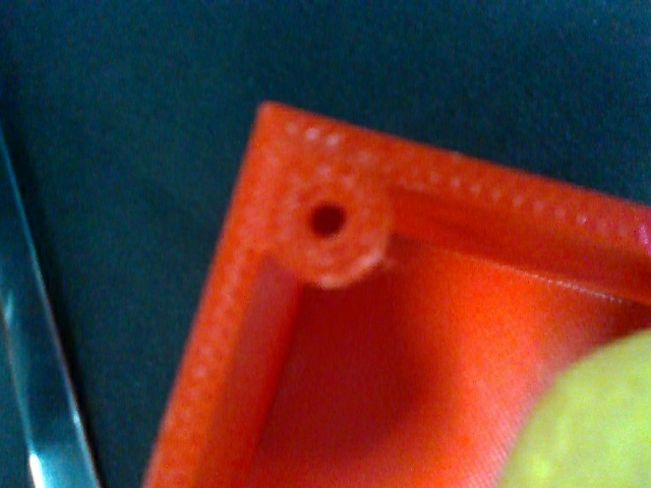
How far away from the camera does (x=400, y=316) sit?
123 millimetres

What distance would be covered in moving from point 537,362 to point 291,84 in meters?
0.074

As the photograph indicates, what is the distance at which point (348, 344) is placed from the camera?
0.404ft

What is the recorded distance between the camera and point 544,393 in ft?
0.400

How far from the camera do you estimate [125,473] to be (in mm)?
126

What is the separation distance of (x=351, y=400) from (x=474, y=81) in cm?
6.8

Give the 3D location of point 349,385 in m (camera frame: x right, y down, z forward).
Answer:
(0.004, 0.028, 0.123)

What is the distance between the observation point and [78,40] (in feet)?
0.416

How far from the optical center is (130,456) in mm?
126

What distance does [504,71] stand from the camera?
0.406ft

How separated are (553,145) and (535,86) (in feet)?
0.040

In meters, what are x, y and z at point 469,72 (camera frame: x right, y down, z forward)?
(0.028, -0.034, 0.124)

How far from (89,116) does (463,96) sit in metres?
0.076

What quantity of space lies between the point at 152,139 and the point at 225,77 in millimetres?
19

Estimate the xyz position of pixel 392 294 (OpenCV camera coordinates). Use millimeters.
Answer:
(13, 10, 123)

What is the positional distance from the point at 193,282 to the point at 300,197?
0.293ft

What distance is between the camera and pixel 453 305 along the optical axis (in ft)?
0.401

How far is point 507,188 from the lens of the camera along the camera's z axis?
4.4 centimetres
